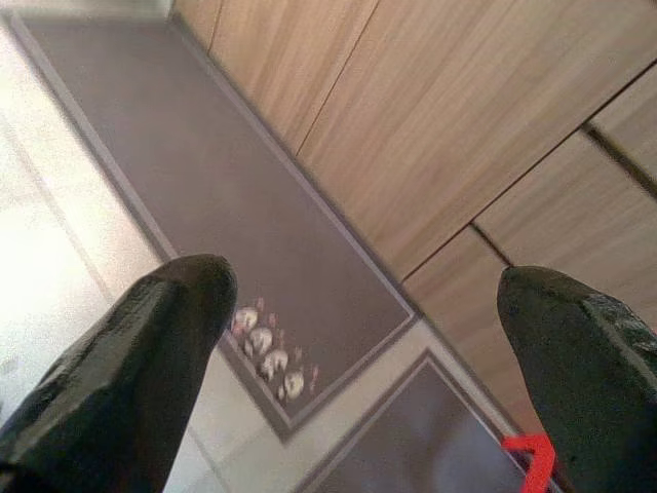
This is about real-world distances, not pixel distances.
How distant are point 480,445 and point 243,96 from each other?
1091 mm

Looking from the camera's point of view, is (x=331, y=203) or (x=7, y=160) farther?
(x=331, y=203)

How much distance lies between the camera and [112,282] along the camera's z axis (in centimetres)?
77.7

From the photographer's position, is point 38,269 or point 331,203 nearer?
point 38,269

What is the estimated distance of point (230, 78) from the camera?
1.238 m

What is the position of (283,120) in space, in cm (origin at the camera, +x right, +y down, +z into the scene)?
(-12.4, -33.3, 114.6)

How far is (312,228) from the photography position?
103.4cm

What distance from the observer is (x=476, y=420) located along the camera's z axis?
921 mm

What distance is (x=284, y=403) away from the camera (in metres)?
0.778

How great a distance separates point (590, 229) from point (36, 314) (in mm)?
943

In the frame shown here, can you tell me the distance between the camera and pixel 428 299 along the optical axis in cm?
102.0

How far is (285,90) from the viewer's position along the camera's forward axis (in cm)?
109.3

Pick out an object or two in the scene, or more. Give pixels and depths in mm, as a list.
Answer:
- grey mat [226,205]: 963 mm

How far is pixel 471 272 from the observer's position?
898mm

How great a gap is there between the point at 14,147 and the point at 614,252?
1.143 metres

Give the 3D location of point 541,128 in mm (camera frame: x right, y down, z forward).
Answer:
(352, -186, 686)

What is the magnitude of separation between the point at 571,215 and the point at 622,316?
0.735 m
